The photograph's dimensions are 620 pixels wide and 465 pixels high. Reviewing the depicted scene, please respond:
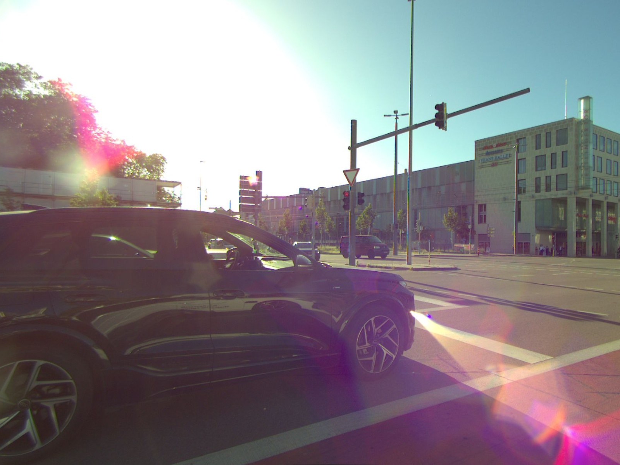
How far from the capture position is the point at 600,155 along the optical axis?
6254 centimetres

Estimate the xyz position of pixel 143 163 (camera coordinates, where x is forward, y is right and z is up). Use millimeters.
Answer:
(64532, -27243, 10870)

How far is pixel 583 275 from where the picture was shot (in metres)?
14.8

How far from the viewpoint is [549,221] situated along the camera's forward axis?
60386mm

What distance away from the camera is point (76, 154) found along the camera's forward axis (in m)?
51.7

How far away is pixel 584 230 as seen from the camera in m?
60.1

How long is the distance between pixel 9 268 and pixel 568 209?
69.8 metres

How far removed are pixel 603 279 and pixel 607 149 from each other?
67109mm

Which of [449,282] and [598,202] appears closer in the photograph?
[449,282]

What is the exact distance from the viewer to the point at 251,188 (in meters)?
33.3

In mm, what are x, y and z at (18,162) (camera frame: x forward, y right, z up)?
(47292, -34273, 7930)

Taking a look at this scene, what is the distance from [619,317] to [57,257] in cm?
872

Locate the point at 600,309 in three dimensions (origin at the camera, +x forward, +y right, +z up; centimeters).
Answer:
(761, 608, -154)

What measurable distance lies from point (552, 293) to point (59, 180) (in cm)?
4733

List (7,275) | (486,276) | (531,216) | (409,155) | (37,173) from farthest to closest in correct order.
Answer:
1. (531,216)
2. (37,173)
3. (409,155)
4. (486,276)
5. (7,275)

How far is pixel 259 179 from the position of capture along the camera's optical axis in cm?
3362

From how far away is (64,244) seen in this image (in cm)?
285

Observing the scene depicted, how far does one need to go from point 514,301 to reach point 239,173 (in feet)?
90.7

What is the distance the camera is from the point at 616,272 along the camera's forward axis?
53.0 ft

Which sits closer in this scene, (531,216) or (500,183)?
(531,216)

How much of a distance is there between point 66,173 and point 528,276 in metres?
45.8

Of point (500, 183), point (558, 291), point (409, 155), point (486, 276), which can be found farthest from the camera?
point (500, 183)

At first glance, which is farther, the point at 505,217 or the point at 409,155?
the point at 505,217
